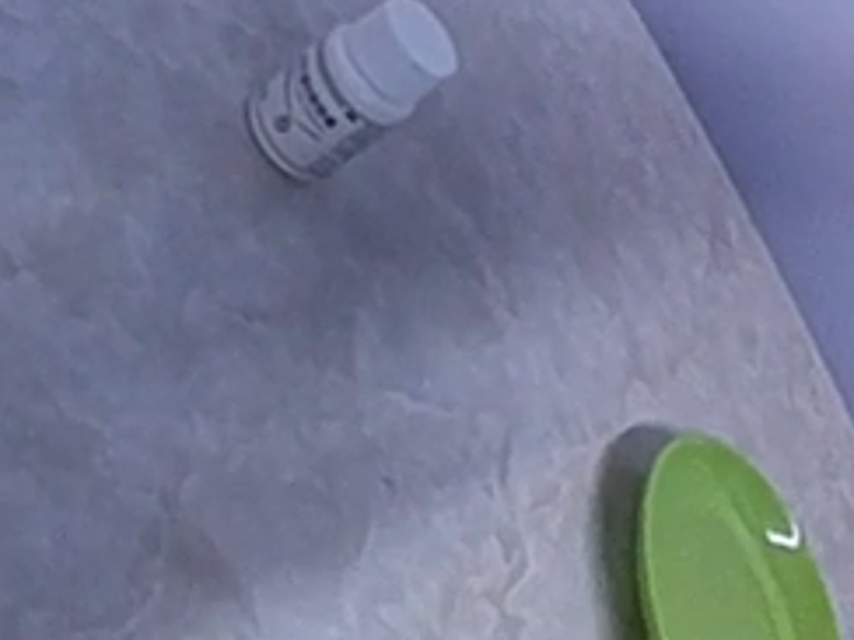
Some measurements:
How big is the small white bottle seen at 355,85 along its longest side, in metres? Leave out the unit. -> 0.064
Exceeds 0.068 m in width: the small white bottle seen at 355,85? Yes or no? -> no
